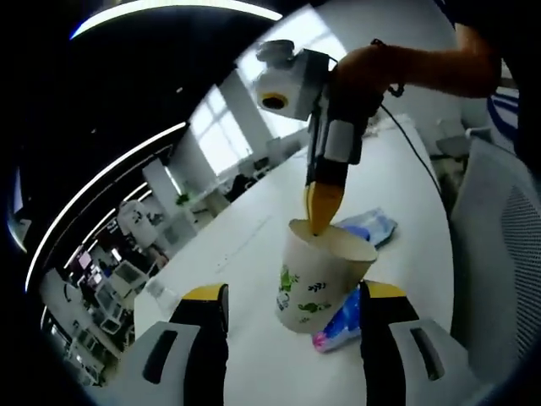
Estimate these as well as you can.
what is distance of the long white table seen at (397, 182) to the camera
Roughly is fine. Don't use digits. eighteen inches
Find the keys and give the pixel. not in frame
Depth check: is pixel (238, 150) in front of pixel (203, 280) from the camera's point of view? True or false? false
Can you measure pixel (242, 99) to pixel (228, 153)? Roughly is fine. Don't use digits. fifty-three inches
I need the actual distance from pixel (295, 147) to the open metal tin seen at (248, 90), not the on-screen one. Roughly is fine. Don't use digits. open metal tin not visible
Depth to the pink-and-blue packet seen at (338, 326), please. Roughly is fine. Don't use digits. eight inches
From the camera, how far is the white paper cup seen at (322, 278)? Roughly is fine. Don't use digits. four inches
